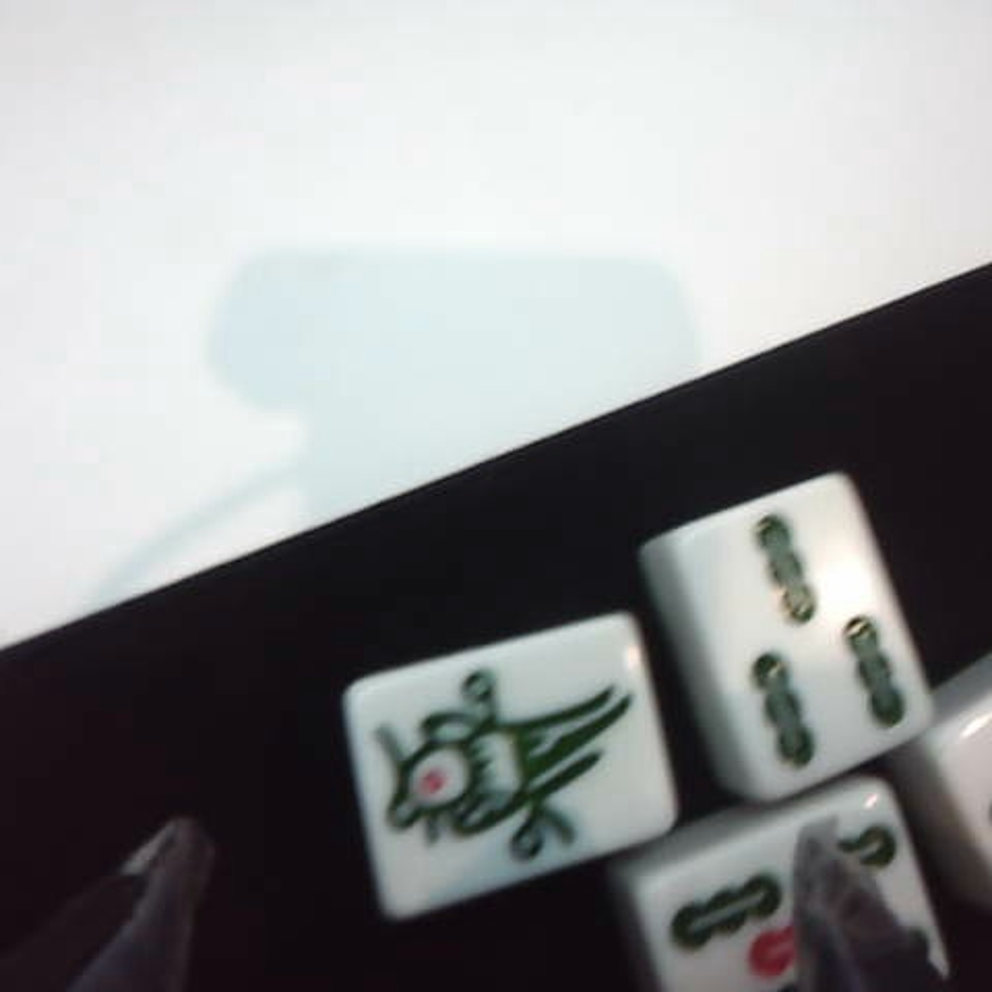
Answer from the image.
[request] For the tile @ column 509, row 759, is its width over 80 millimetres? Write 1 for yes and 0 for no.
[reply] 0
